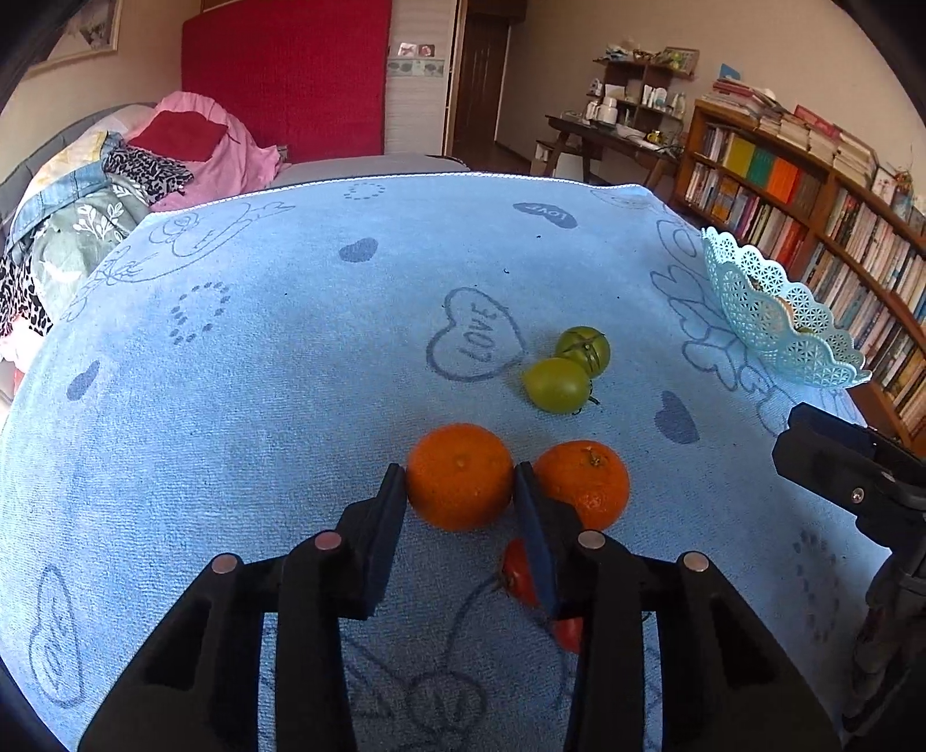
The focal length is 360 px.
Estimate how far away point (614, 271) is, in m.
0.278
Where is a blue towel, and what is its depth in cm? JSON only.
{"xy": [236, 379], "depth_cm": 15.9}
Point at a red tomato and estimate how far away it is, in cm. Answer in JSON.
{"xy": [515, 572], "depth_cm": 10.2}
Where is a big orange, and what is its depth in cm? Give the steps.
Position in the image: (461, 468)
Edge pixels: (406, 477), (513, 477)
Apparent size = 513 - 406 = 107 px
Actual size ≈ 3.6 cm
Distance from the camera = focal length * actual size / apparent size = 360 * 3.6 / 107 = 12.1 cm
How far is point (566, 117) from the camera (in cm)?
222.9
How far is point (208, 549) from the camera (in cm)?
10.2
